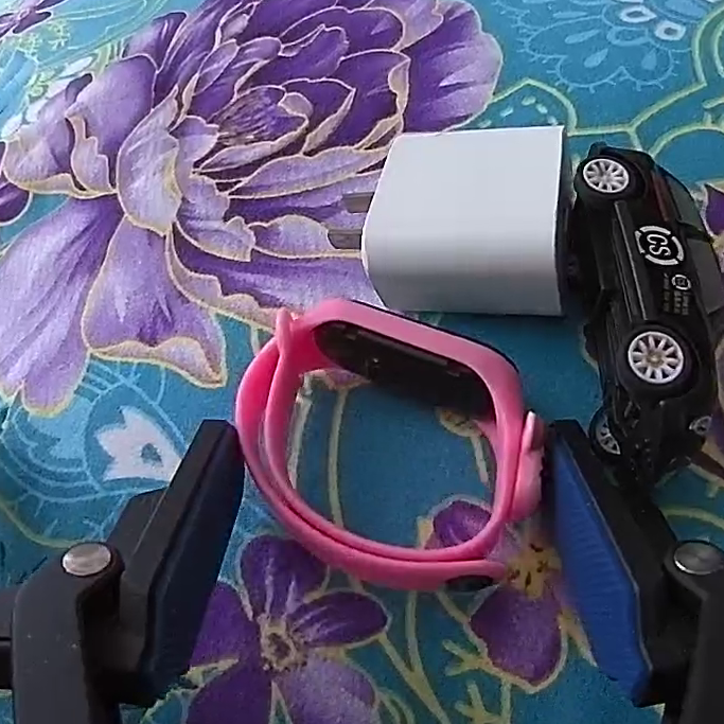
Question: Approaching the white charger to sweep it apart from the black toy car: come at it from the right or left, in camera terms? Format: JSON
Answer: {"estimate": "right"}

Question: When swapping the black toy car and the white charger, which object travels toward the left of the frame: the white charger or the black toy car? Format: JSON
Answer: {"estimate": "the black toy car"}

